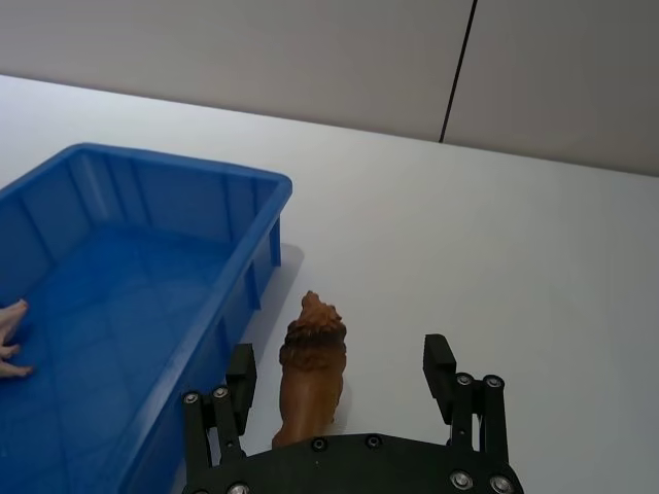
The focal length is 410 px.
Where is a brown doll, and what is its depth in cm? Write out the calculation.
Location: (312, 354)
Opposite edges: (282, 368), (342, 373)
Size in the image = √((342 - 282)² + (373 - 368)²) = 60 px
Real size ≈ 3.0 cm
Depth = focal length × real size / size in the image = 410 × 3.0 / 60 = 20.5 cm
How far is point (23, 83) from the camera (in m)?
0.567
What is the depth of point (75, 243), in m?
0.318
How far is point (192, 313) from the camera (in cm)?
28.3
